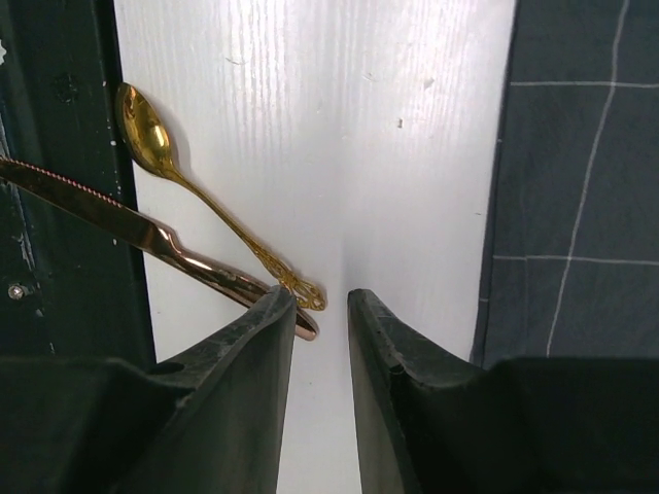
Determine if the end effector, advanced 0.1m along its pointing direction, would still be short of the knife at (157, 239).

No

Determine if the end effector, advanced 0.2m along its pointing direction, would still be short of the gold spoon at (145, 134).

No

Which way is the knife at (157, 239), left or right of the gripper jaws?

Left

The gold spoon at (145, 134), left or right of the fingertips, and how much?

9.3cm to the left

